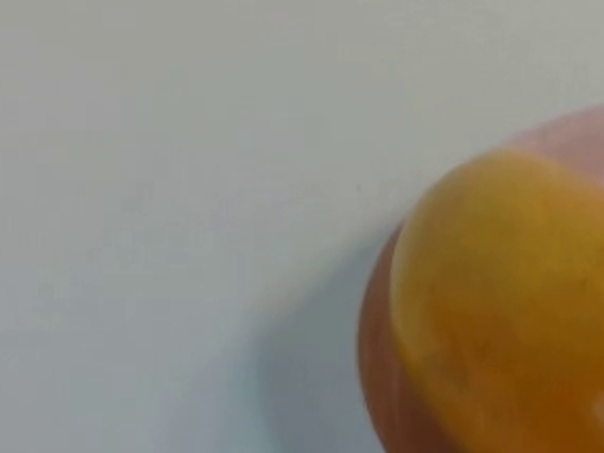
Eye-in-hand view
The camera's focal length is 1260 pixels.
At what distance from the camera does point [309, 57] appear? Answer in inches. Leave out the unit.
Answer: 16.3
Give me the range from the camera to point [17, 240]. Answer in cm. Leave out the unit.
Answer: 35.7
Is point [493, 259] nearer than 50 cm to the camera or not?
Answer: Yes
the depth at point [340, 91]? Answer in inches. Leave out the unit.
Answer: 15.6
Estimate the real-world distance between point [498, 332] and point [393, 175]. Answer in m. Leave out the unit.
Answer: 0.129
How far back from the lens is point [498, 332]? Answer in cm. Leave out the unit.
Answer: 23.7
